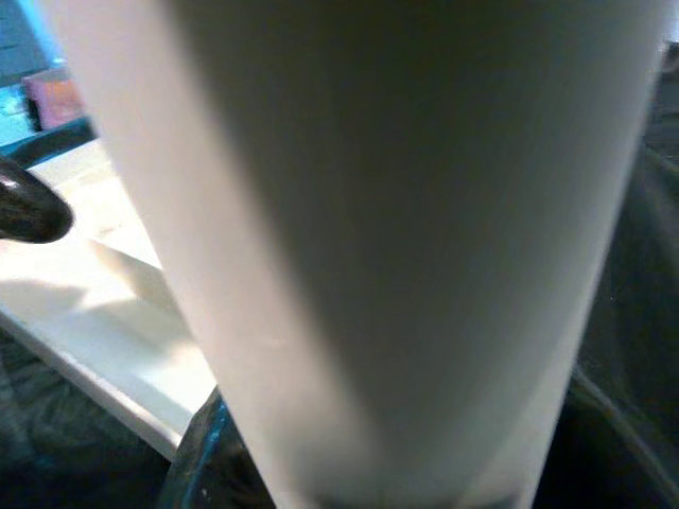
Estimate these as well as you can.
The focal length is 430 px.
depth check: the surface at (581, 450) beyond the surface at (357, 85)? Yes.
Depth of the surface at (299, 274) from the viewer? 0.047 meters.
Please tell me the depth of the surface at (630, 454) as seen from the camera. 0.056 meters.
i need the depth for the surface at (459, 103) 0.038 meters.
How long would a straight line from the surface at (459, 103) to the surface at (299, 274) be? 0.024 meters.
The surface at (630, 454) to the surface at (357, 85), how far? 0.058 meters.
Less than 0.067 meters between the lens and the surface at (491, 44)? Yes.
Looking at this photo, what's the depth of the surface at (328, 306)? 0.048 meters.
